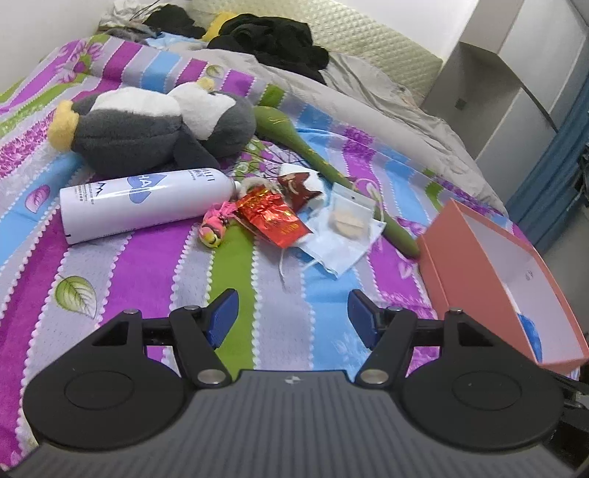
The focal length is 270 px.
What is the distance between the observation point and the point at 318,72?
0.901m

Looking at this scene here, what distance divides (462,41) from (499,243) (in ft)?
6.385

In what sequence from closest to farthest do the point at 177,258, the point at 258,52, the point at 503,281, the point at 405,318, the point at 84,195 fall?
the point at 405,318, the point at 84,195, the point at 177,258, the point at 503,281, the point at 258,52

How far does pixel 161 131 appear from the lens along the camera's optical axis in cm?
30.2

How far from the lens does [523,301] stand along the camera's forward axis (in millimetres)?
459

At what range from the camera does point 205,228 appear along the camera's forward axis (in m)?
0.296

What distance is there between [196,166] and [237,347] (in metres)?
0.245

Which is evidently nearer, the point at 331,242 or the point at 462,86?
the point at 331,242

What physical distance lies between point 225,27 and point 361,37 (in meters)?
1.080

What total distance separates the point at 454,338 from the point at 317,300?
23.4 cm

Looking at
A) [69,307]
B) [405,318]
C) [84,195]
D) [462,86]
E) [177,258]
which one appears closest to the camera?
[405,318]

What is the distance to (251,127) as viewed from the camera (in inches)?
16.03

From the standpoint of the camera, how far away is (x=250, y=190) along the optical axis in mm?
401

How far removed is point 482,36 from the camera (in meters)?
1.214

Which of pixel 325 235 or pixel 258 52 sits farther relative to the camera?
pixel 258 52

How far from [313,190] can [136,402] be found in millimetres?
390

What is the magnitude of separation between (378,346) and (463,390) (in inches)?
1.24

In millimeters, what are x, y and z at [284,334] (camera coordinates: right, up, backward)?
(-10, -100, -253)

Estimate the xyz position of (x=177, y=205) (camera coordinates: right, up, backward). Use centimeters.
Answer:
(-13.0, 2.8, -28.9)

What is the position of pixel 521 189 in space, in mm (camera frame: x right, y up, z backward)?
(2093, 380, -1874)

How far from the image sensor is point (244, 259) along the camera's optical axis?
1.028 feet

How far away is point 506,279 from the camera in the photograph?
51.6cm

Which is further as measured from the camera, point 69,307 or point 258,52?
point 258,52
